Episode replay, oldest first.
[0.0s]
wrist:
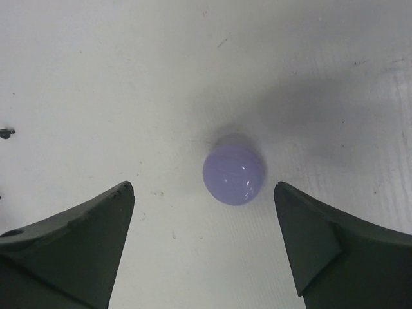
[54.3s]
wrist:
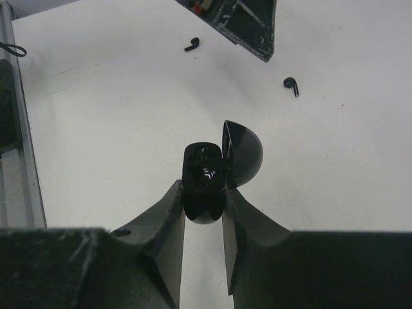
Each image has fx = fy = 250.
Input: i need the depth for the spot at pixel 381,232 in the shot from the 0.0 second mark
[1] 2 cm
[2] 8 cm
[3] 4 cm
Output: [2] 8 cm
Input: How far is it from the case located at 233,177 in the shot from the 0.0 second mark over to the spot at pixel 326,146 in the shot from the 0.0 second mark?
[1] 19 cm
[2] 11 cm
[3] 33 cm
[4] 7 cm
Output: [4] 7 cm
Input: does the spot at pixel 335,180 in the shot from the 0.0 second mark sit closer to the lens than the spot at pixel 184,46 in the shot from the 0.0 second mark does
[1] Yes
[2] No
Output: [1] Yes
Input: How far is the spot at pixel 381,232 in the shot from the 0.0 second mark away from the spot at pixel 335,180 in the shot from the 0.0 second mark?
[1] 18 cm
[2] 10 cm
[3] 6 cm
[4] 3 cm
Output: [2] 10 cm
